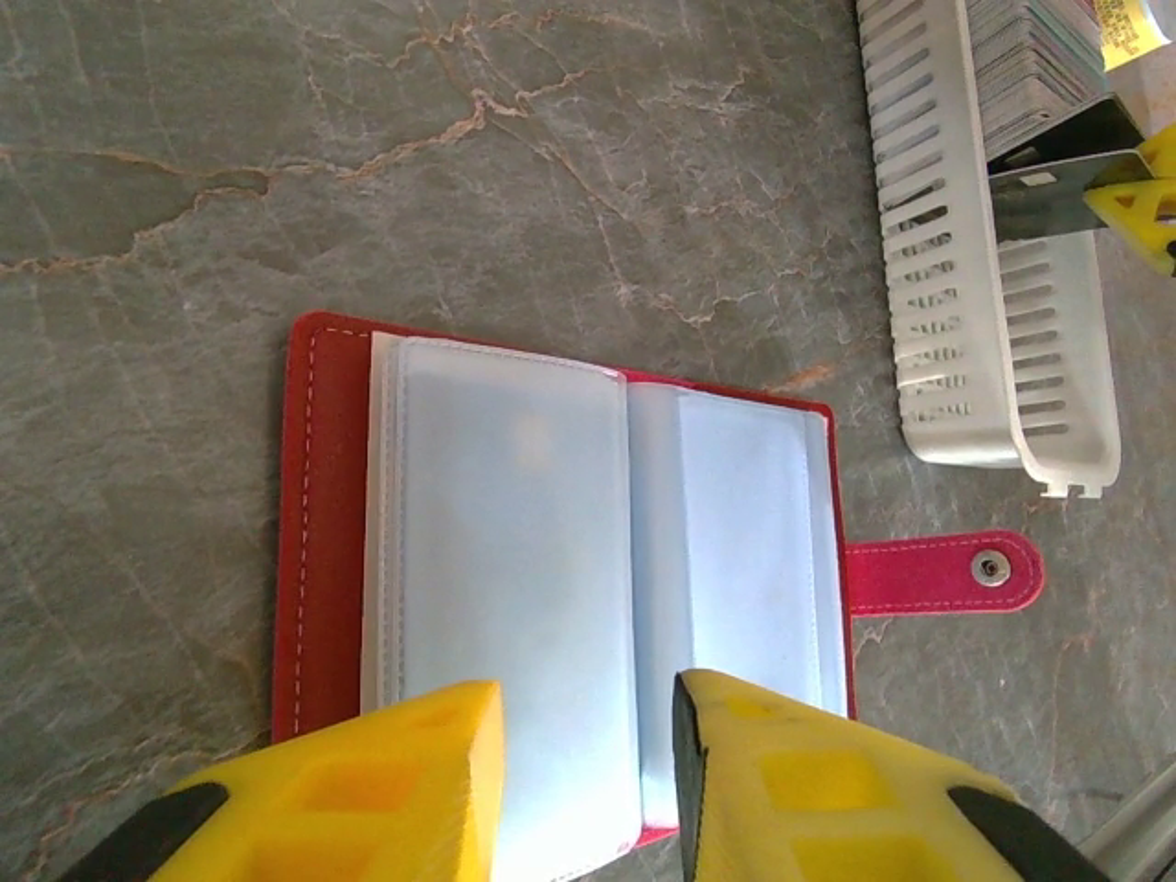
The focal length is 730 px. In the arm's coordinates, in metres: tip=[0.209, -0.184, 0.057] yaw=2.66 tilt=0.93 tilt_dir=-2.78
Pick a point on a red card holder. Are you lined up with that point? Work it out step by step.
Red card holder: pixel (912, 577)
Where the gripper would land if lowered straight down: (412, 677)
Offset right in the image ~ 0.140 m
Offset up in the image ~ 0.017 m
Image right, in the arm's axes = (cos(yaw), sin(yaw)) = (cos(2.66), sin(2.66)) = (-0.886, 0.463)
Image up, in the arm's axes = (-sin(yaw), cos(yaw)) = (-0.463, -0.886)
Move = offset right * image right + offset up * image up = 0.140 * (-0.886, 0.463) + 0.017 * (-0.463, -0.886) = (-0.132, 0.050) m
New position = tip + move = (0.209, -0.184) + (-0.132, 0.050) = (0.077, -0.134) m
Distance to move = sqrt((-0.132)**2 + 0.050**2) = 0.141 m
Lined up (within 0.02 m)? 0.141 >= 0.02, so no
